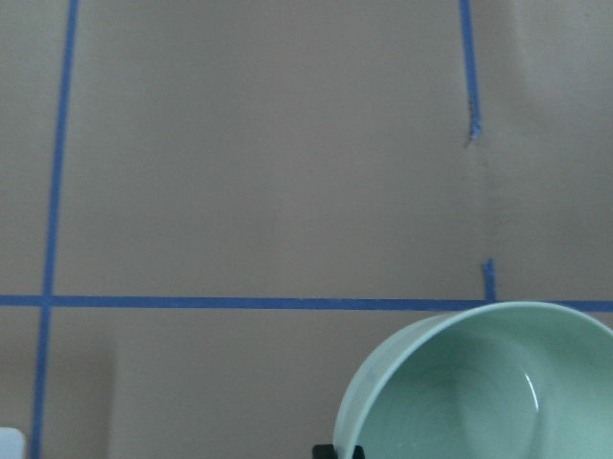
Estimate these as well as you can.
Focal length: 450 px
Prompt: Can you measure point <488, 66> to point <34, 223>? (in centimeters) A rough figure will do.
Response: 46 cm

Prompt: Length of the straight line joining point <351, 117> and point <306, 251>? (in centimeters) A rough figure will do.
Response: 14 cm

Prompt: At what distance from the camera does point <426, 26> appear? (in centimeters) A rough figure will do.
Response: 44 cm

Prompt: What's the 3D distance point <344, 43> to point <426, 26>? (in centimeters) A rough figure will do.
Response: 8 cm

